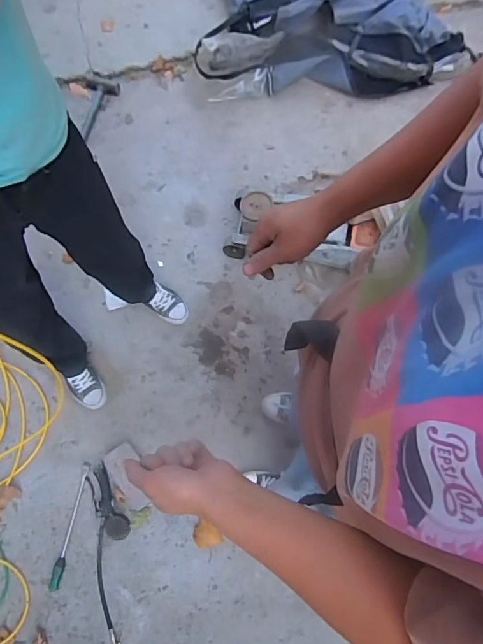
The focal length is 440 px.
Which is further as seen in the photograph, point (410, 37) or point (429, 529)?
point (410, 37)

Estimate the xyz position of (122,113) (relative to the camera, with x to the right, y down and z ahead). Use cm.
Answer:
(-45.4, -75.7, 182.8)

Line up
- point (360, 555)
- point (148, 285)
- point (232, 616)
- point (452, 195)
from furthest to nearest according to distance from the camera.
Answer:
point (148, 285) → point (232, 616) → point (360, 555) → point (452, 195)

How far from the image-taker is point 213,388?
4.638ft

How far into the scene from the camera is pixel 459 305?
23.7 centimetres

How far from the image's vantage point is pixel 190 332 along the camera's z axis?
1.493 meters

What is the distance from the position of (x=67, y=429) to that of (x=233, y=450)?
0.521 metres

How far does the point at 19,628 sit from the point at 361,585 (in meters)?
1.212

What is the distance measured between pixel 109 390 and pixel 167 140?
38.58 inches

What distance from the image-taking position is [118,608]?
1.134 metres

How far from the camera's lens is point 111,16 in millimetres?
1932

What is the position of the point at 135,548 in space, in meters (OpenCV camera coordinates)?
(-0.314, 0.667, 1.197)

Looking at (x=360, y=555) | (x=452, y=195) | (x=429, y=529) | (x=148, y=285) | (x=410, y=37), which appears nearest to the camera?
(x=429, y=529)

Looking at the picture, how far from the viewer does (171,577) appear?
1170 mm

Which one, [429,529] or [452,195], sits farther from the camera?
[452,195]

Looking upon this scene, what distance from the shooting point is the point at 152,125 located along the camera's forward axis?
182.8cm

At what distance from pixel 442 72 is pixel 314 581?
201.2 centimetres

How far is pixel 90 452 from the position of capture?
4.261 feet

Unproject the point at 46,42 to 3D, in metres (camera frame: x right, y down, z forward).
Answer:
(-0.728, -1.003, 1.839)

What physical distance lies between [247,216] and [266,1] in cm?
93.3

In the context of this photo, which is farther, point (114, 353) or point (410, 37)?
point (410, 37)

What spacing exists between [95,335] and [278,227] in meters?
1.061

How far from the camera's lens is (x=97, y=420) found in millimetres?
1345
